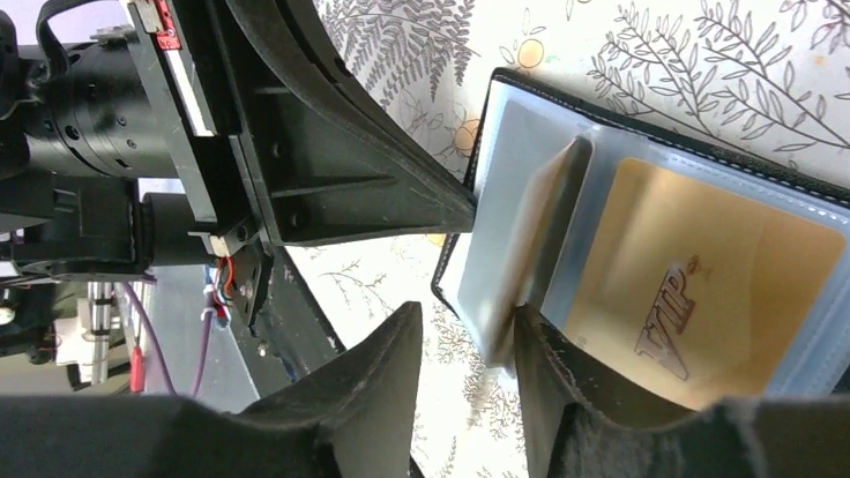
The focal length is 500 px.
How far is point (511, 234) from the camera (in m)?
0.180
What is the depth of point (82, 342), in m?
1.179
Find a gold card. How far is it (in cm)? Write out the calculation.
Location: (708, 268)
Opposite edges: (589, 254), (797, 331)
Span in pixels = √((797 - 589)² + (331 - 254)²) = 222 px
True span ≈ 5.9 cm
Depth = focal length × true span / span in pixels = 500 × 5.9 / 222 = 13.3 cm
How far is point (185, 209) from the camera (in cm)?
40.6
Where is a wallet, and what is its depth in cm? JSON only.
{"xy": [739, 279], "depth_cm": 12.6}
